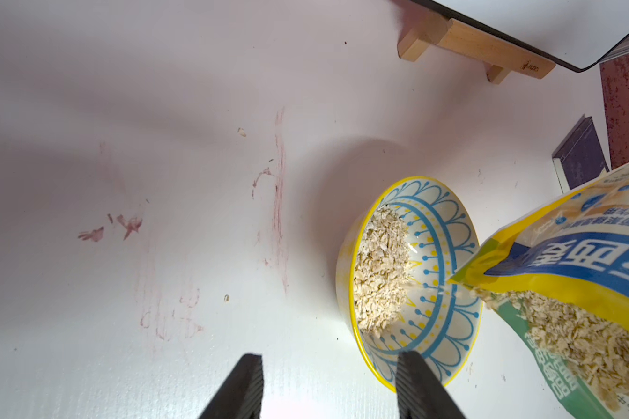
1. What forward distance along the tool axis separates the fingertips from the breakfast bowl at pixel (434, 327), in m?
0.091 m.
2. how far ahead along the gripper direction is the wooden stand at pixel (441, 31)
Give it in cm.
20.2 cm.
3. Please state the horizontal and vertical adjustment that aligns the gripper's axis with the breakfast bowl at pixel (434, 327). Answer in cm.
7.2 cm right and 9.1 cm down.
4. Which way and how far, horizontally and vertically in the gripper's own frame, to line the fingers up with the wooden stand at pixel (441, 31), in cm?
8.4 cm right and 7.9 cm up.
